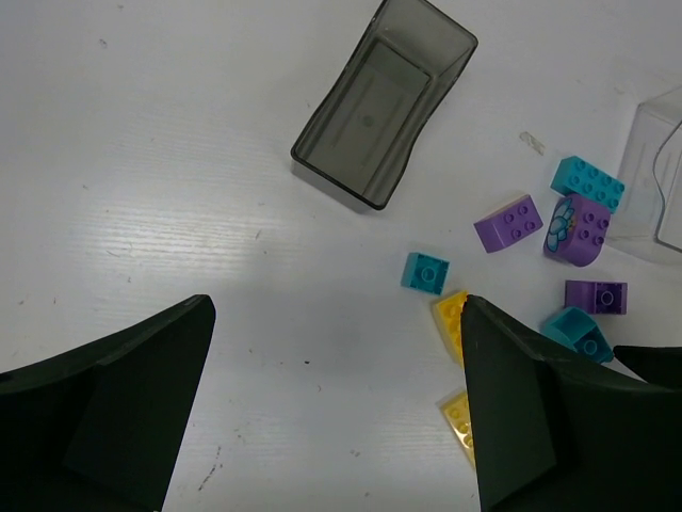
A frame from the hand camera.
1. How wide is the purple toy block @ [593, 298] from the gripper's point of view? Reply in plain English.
Just about 2.9 centimetres.
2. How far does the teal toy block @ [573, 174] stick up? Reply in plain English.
Its top is 2.2 centimetres up.
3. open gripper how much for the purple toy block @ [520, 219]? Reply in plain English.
Roughly 3.4 centimetres.
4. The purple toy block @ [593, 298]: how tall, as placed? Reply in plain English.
I'd say 2.3 centimetres.
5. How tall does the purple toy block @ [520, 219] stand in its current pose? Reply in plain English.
It stands 2.2 centimetres high.
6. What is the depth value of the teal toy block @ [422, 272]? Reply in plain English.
The camera is 36.3 centimetres from the teal toy block @ [422, 272].
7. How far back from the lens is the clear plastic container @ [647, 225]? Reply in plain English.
Roughly 43.1 centimetres.
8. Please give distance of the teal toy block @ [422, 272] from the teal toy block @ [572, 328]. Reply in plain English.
Estimated: 15.1 centimetres.
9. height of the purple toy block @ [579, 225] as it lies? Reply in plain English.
It's 4.0 centimetres tall.
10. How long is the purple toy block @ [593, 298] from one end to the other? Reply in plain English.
Around 5.7 centimetres, longest side.
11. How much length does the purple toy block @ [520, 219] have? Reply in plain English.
Probably 5.7 centimetres.
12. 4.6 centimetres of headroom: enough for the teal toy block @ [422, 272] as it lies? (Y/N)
Y
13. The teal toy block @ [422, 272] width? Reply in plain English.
About 3.6 centimetres across.
